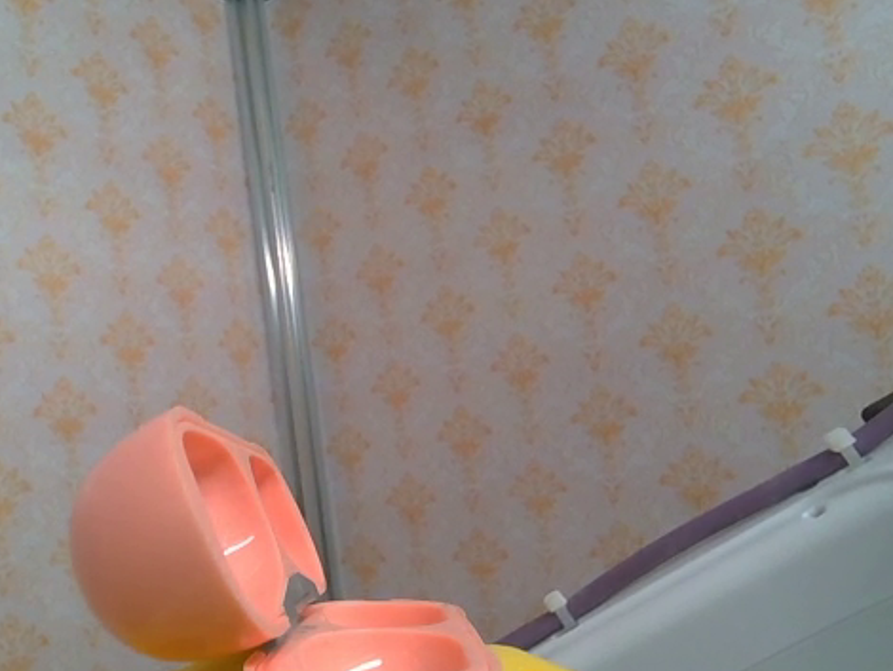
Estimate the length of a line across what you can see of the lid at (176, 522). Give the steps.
Actual size ≈ 2.1 cm
Opposite edges: (132, 433), (240, 649)
Apparent size = √((240 − 132)² + (649 − 433)²) = 241 px
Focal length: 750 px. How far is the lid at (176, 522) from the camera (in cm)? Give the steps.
Distance from the camera = focal length × actual size / apparent size = 750 × 2.1 / 241 = 6.5 cm
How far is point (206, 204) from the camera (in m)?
0.790
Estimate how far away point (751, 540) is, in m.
0.209
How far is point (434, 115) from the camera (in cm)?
74.5
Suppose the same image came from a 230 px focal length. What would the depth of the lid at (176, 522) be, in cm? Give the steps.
Distance from the camera = focal length × actual size / apparent size = 230 × 2.1 / 241 = 2.0 cm
